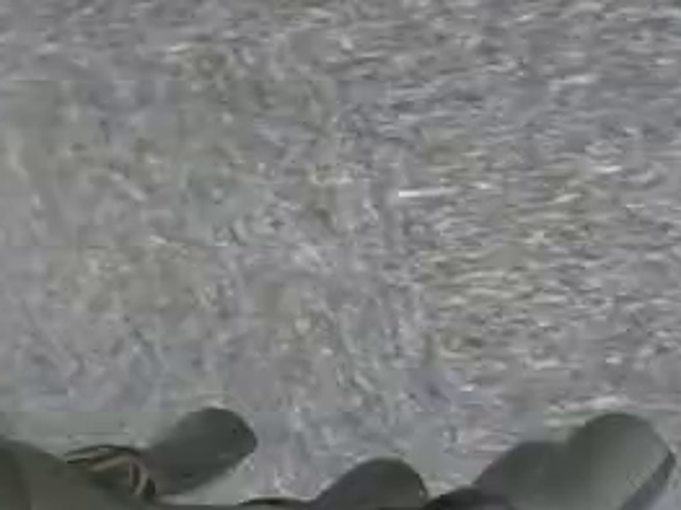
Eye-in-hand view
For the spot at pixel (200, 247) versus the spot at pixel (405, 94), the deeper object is the spot at pixel (200, 247).
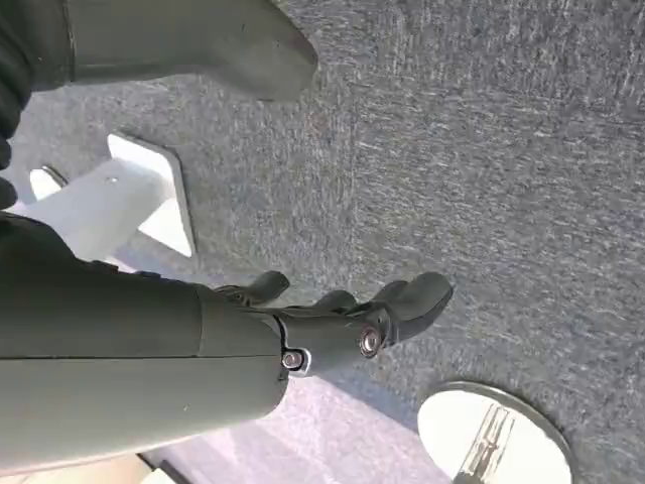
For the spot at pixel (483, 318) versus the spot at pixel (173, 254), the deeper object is the spot at pixel (173, 254).
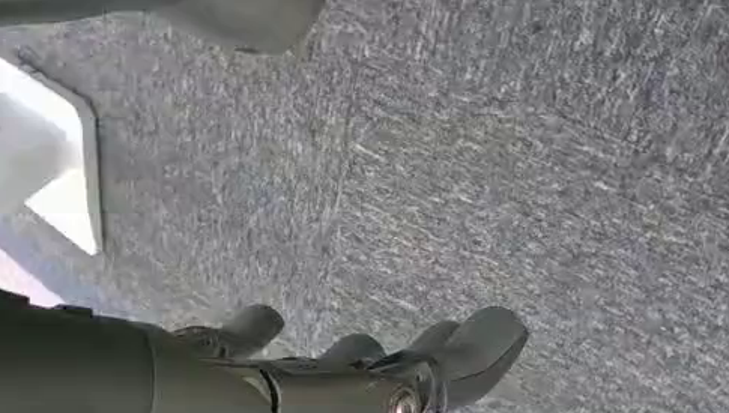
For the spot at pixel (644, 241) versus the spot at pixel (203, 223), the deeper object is the spot at pixel (203, 223).
